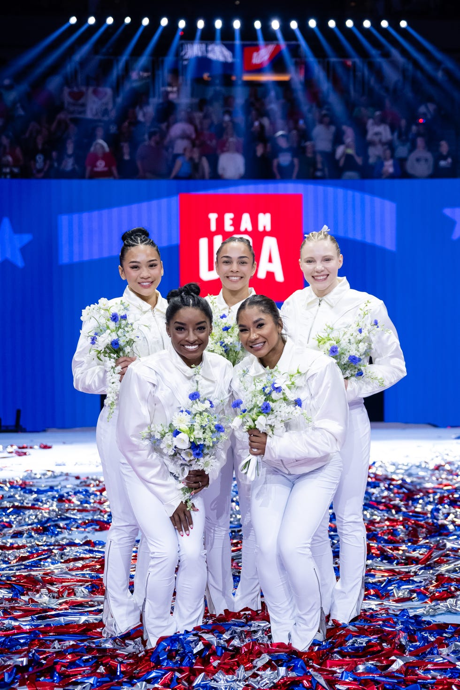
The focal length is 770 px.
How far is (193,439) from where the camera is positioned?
3.24 m

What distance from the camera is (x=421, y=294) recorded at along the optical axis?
10609 mm

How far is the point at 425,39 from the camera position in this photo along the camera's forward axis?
12.4 meters

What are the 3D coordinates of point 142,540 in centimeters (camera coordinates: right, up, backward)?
(-40, -89, -354)

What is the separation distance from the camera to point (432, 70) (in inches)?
481

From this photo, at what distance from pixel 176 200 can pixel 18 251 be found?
7.19 feet

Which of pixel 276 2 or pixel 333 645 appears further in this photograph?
pixel 276 2

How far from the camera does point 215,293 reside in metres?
10.1

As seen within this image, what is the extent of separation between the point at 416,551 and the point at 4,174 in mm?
8157

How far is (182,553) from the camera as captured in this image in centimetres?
327

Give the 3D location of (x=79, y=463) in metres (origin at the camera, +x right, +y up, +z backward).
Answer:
(-1.56, -1.23, -8.00)

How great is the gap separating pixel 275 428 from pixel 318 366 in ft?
1.13

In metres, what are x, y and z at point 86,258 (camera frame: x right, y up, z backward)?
(-1.91, 1.14, -10.24)

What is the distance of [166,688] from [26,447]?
21.0 ft

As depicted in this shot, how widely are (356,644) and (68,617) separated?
143 centimetres

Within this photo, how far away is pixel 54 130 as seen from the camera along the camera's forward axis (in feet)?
36.4

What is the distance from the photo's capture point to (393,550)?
16.1 ft

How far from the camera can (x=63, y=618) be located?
3791 mm

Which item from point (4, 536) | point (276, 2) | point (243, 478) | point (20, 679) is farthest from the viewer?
point (276, 2)

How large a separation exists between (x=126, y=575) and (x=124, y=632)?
0.81 feet

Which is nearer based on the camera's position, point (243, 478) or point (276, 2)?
point (243, 478)

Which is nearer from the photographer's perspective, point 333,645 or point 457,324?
point 333,645

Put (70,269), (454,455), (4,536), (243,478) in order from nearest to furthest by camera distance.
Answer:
(243,478), (4,536), (454,455), (70,269)
